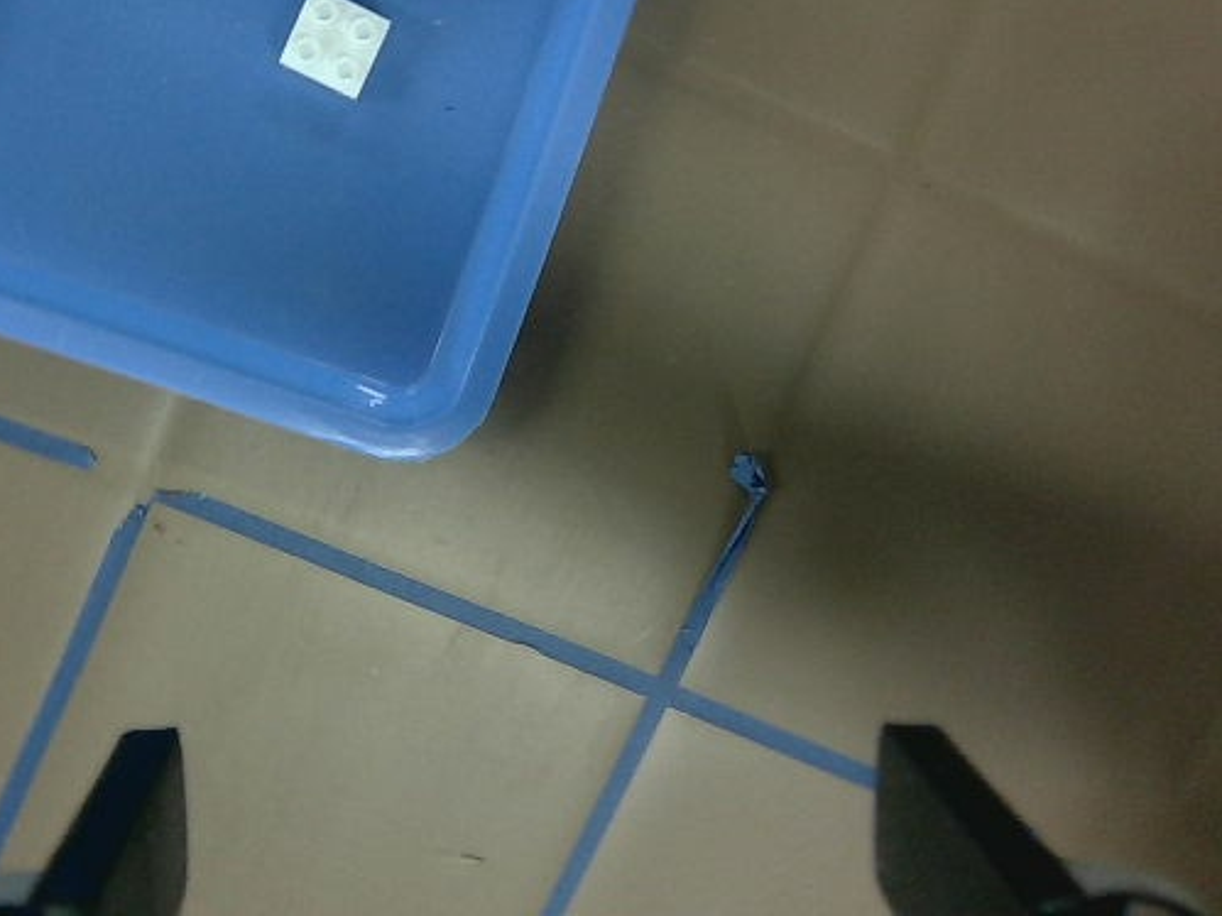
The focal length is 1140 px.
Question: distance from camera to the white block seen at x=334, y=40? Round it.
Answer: Close to 0.43 meters.

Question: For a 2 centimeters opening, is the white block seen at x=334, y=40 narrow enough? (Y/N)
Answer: N

